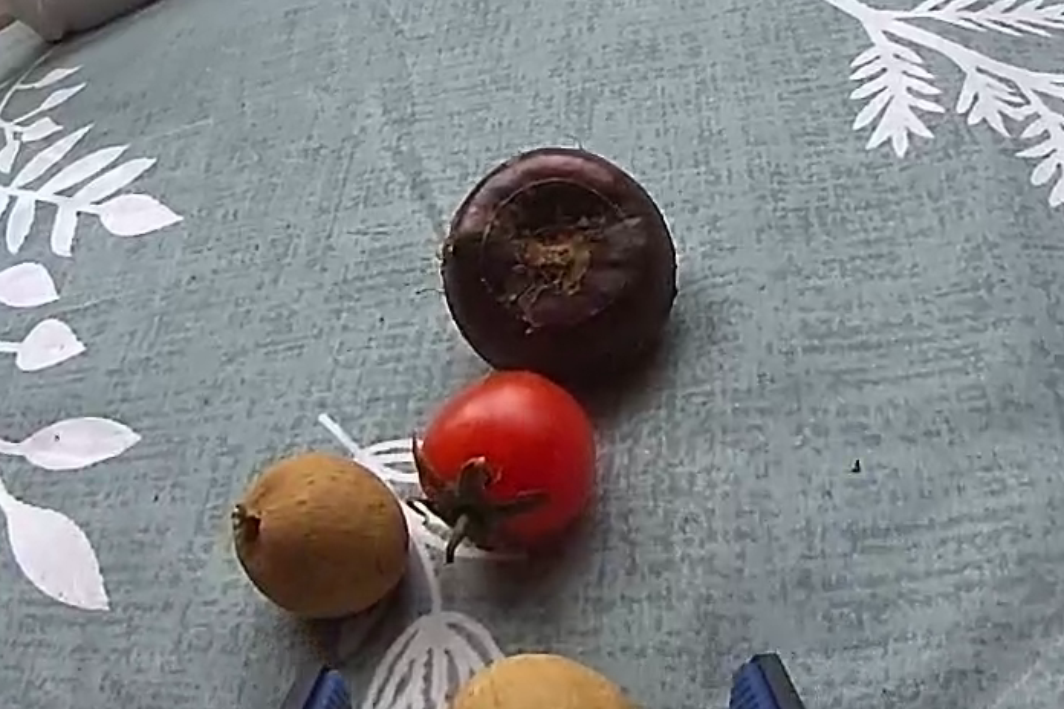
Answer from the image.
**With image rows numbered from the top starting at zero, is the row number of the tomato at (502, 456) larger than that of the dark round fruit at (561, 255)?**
yes

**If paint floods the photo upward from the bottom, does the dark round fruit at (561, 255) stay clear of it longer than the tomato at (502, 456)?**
yes

